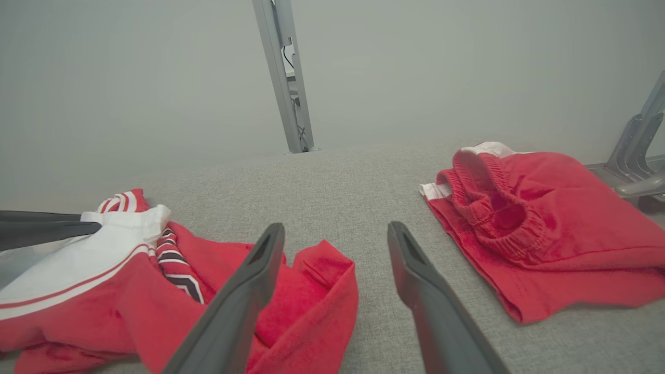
- Tell me the depth offset from pixel x=112, y=224 to pixel x=154, y=200. Roughly is fine.
- ~10 cm.
- What's the distance between pixel x=448, y=207 and pixel x=237, y=38? Roughly is fine.
- ~58 cm.
- Quick one: depth of pixel x=289, y=54? Roughly is fine.
- ~58 cm.
- How far is pixel x=475, y=350 away from pixel x=112, y=224? Roughly is fine.
- ~29 cm.
